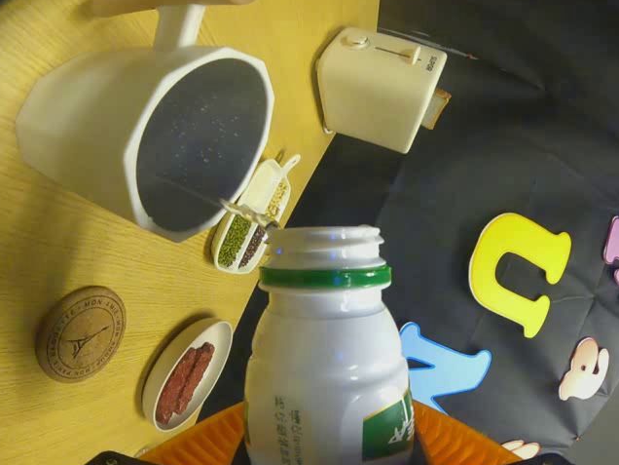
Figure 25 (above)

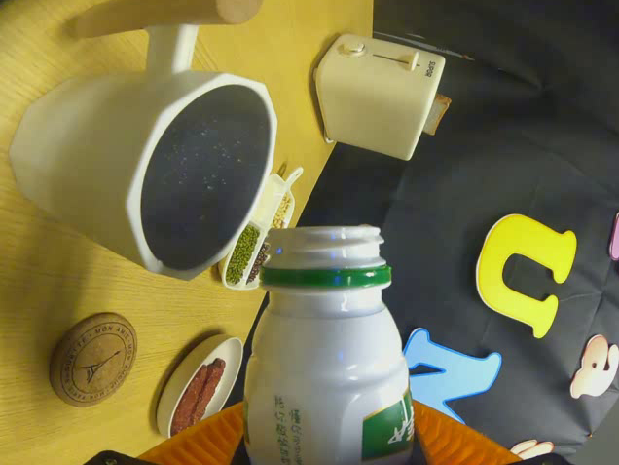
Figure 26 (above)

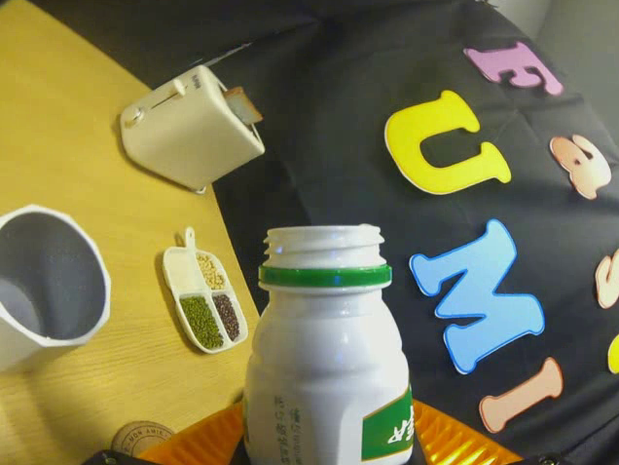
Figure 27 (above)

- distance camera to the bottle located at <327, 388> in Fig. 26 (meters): 0.074
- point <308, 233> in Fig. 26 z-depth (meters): 0.086
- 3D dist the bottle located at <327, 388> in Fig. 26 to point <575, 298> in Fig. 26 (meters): 0.904
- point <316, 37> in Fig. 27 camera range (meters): 0.867
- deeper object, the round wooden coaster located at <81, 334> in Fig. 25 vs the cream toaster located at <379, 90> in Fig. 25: cream toaster
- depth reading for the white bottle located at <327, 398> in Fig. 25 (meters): 0.073
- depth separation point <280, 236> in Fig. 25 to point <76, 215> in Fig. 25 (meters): 0.078
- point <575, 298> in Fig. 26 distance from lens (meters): 0.621
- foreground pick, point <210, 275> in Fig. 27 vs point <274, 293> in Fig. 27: point <274, 293> in Fig. 27
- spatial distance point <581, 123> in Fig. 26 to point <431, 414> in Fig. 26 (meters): 1.153
